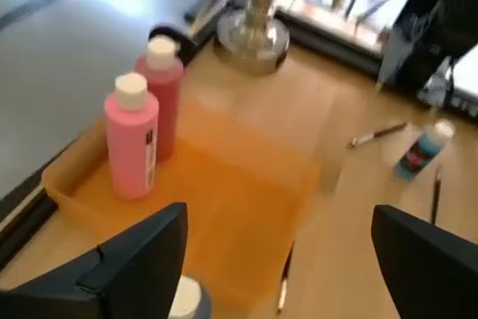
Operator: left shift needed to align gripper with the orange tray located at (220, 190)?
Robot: Yes.
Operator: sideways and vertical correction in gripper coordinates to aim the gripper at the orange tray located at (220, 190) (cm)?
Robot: 4.2 to the left, 14.7 down
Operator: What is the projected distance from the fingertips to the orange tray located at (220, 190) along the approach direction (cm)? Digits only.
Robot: 32.9
